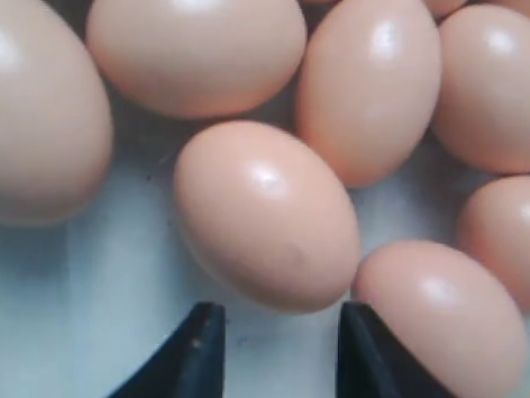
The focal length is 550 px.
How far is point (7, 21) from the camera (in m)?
0.12
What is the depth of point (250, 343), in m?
0.18
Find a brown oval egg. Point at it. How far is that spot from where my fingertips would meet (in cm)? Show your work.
Where the fingertips would meet: at (285, 342), depth: about 12.0 cm
Brown oval egg: at (198, 32), depth: about 13.2 cm
Ahead = object depth - fingertip depth = 13.2 - 12.0 = 1.2 cm
Right of the fingertips: about -2.1 cm
Down from the fingertips: about -7.1 cm
Straight-line distance = sqrt(ahead^2 + right^2 + down^2) = sqrt(1.2^2 + (-2.1)^2 + (-7.1)^2) = 7.5 cm
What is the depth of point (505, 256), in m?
0.18
